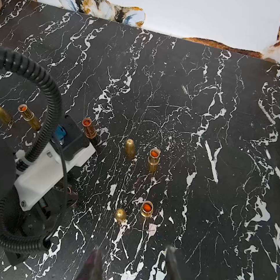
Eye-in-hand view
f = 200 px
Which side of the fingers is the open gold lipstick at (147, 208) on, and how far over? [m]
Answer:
Best guess: 0.016 meters to the right.
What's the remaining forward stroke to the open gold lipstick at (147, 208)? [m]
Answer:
About 0.155 meters, forward only.
